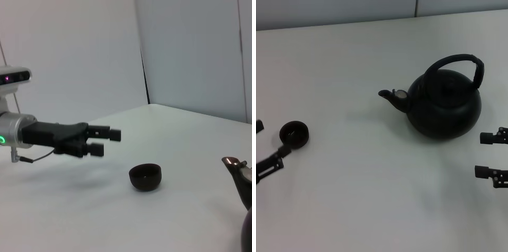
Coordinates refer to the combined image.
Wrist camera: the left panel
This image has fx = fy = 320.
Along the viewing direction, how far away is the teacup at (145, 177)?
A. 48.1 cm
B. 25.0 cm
A

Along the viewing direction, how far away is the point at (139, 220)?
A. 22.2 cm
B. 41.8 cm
B

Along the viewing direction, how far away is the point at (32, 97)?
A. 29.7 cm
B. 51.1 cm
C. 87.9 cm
C

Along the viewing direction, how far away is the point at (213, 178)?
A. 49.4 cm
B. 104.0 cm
A

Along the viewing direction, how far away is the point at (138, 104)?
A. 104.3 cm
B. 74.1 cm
A

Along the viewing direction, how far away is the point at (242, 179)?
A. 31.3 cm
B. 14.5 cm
A

